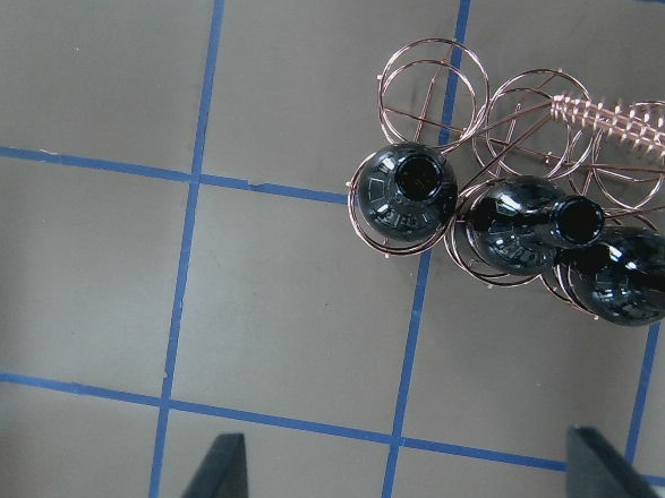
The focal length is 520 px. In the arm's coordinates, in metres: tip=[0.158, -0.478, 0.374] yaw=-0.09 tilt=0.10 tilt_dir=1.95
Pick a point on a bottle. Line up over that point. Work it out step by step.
Bottle: pixel (523, 220)
Going straight down, the gripper lands at: (394, 303)
Gap right in the picture ~ 0.082 m
Gap up in the picture ~ 0.075 m
Picture right, in the arm's axes = (cos(yaw), sin(yaw)) = (cos(-0.09), sin(-0.09)) = (0.996, -0.090)
Picture up, in the arm's axes = (-sin(yaw), cos(yaw)) = (0.090, 0.996)
Move = gap right * picture right + gap up * picture up = 0.082 * (0.996, -0.090) + 0.075 * (0.090, 0.996) = (0.088, 0.067) m
New position = tip + move = (0.158, -0.478) + (0.088, 0.067) = (0.246, -0.411) m
Length of the move = sqrt(0.088**2 + 0.067**2) = 0.111 m
Lined up to begin with (within 0.02 m)? 0.111 >= 0.02, so no
